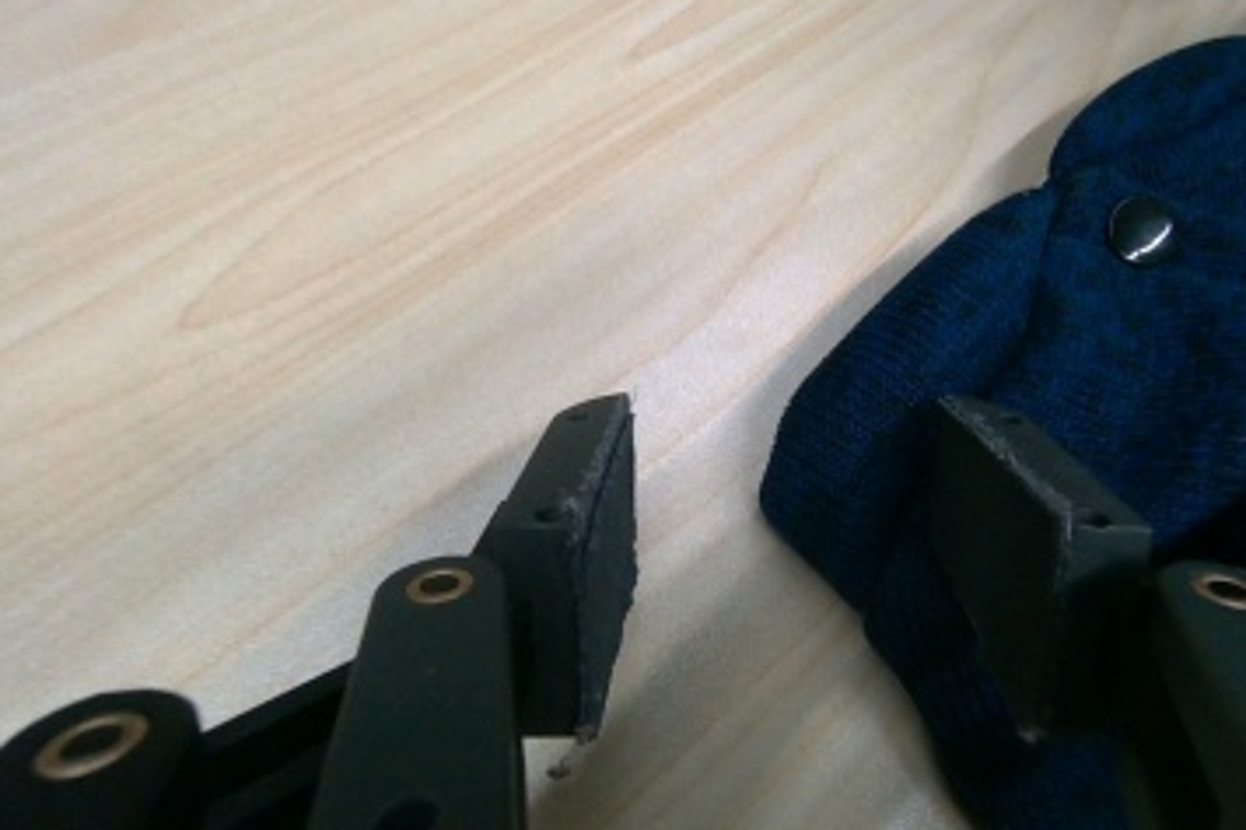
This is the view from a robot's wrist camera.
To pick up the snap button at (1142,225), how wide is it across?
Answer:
10 mm
